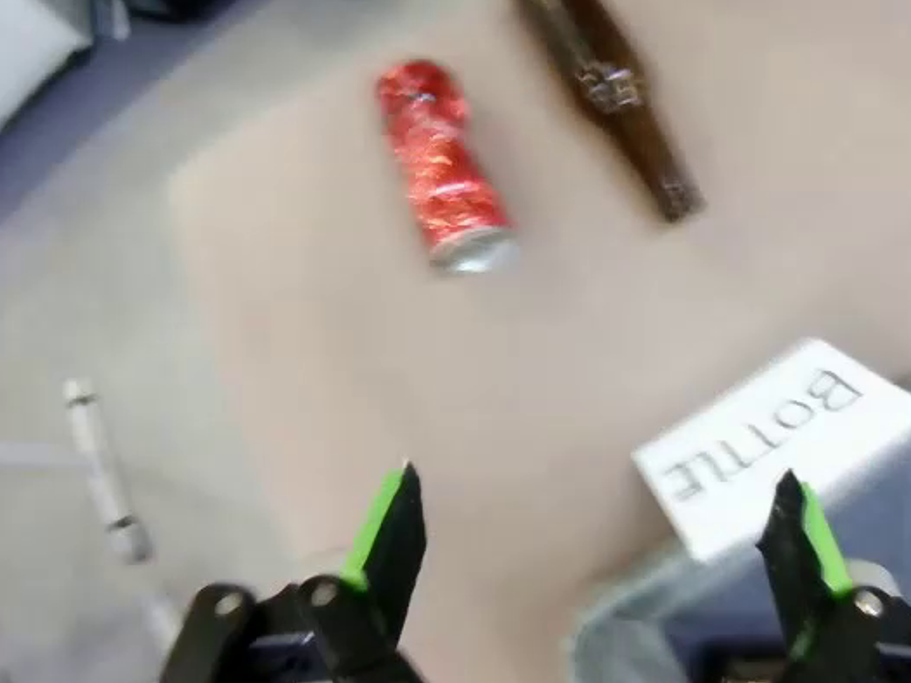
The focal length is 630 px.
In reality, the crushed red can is 1.6 in wide.
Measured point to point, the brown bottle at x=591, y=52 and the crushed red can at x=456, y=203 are 4.9 in apart.
